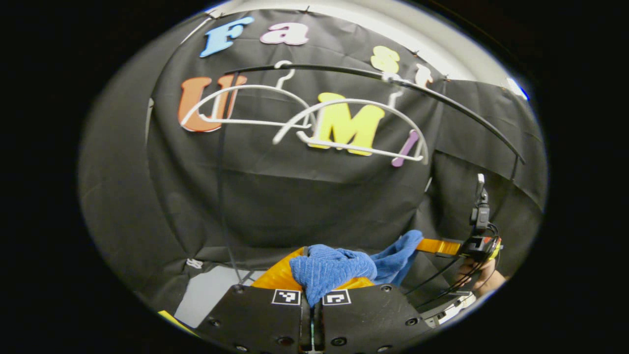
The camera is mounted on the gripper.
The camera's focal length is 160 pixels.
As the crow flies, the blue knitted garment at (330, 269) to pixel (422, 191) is 1000mm.
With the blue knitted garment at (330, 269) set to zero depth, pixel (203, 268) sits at 687mm.
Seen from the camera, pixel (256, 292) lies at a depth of 62mm.
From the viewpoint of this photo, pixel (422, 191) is 822mm away.
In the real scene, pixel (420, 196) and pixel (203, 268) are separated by 1644mm, point to point.
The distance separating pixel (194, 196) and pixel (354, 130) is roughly 880mm.
